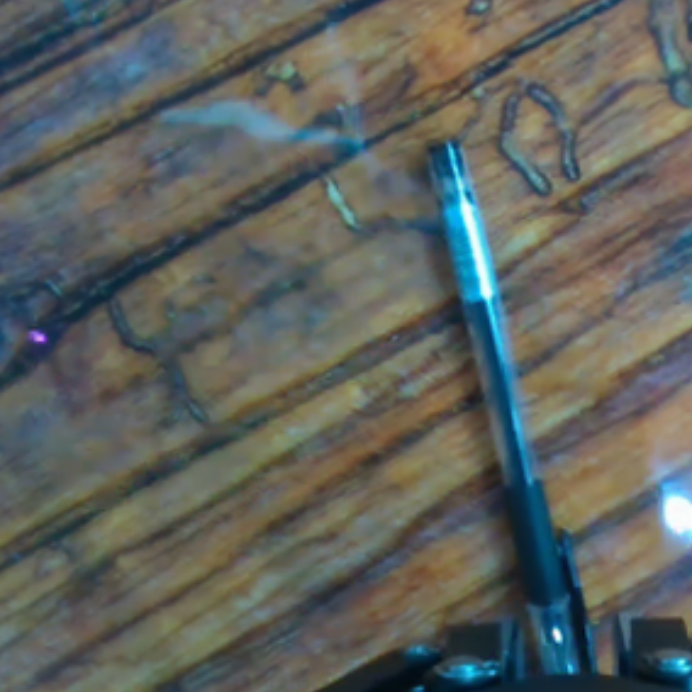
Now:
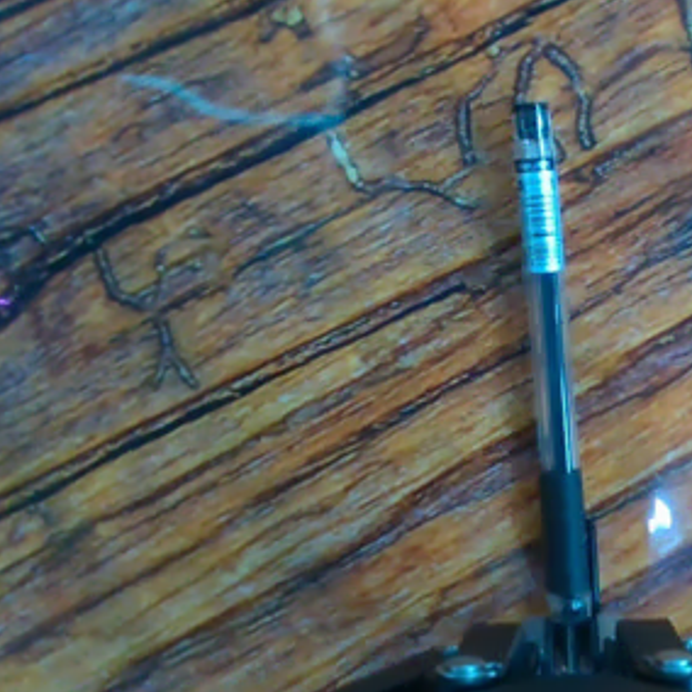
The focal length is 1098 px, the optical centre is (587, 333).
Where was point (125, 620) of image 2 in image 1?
[148, 646]
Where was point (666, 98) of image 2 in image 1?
[646, 129]
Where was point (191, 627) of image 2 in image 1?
[210, 651]
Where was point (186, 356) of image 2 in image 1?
[197, 397]
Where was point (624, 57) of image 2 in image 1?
[604, 92]
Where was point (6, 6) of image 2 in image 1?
[15, 75]
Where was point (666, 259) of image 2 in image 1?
[654, 283]
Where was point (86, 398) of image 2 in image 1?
[104, 439]
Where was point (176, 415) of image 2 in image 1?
[189, 451]
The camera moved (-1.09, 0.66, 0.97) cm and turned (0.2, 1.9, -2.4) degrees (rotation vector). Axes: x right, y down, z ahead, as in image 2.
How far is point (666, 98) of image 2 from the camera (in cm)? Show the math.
Same point in image 1: (646, 129)
Lens distortion: small
Without the rotation = (646, 129) rotated by (-0.2, -1.9, 2.4) degrees = (618, 135)
Parallax in x = 618 − 666 = -48 px
Pixels from centre = 618 − 587 = 31 px
Depth = (focal length × move right − pixels from centre × move ahead) ÷ parallax = (1098 × (-1.09) − 31 × 0.97) ÷ (-48) = (-1196.82 − 30.07) ÷ (-48) = -1226.89 ÷ (-48) = 25.6 cm
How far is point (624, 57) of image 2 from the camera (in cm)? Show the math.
Same point in image 1: (604, 92)
Lens distortion: small
Without the rotation = (604, 92) rotated by (-0.2, -1.9, 2.4) degrees = (578, 96)
Parallax in x = 578 − 624 = -46 px
Pixels from centre = 578 − 587 = -9 px
Depth = (focal length × move right − pixels from centre × move ahead) ÷ parallax = (1098 × (-1.09) − (-9) × 0.97) ÷ (-46) = (-1196.82 − (-8.73)) ÷ (-46) = -1188.09 ÷ (-46) = 25.8 cm
